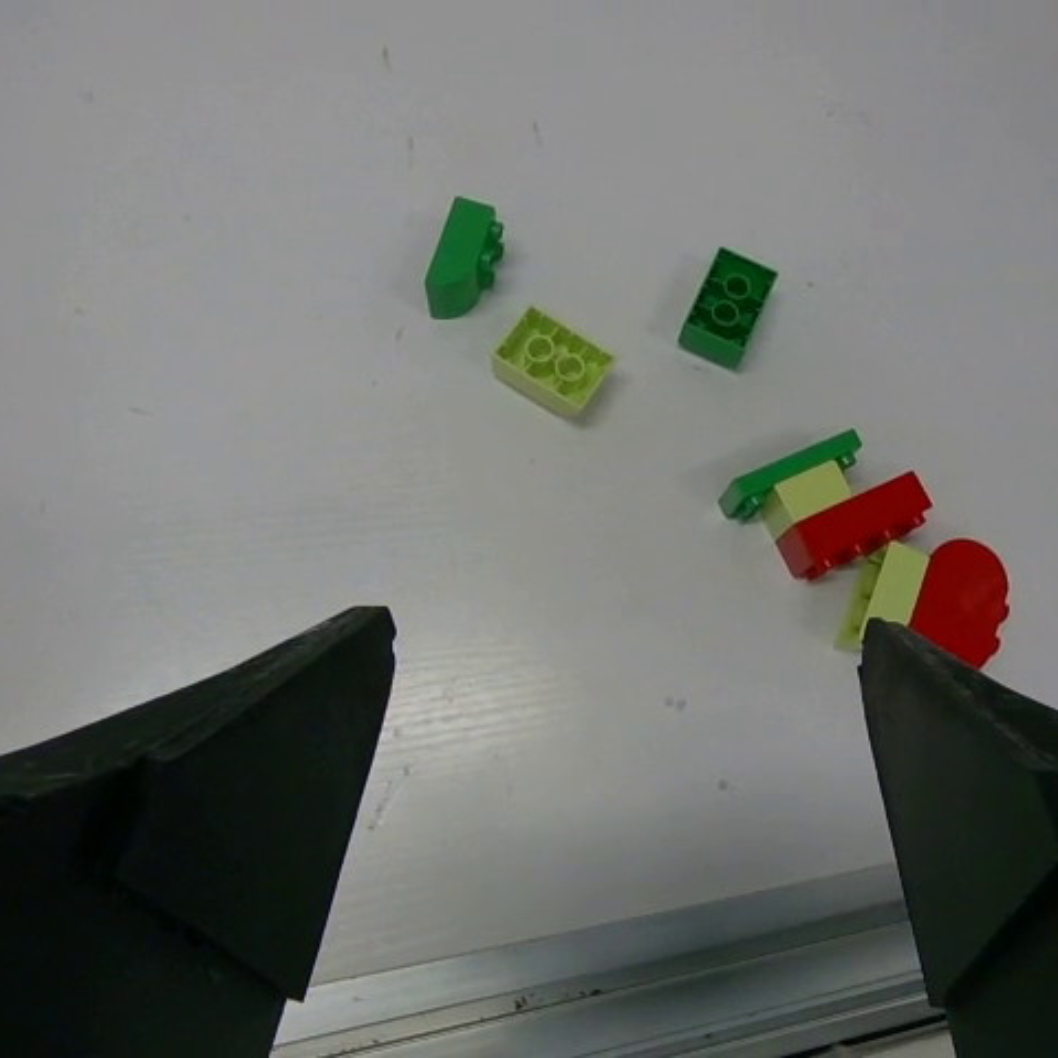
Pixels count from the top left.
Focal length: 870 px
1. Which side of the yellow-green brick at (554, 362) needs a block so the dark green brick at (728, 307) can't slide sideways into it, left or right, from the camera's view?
right
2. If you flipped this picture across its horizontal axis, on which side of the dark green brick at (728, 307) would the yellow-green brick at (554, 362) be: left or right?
left
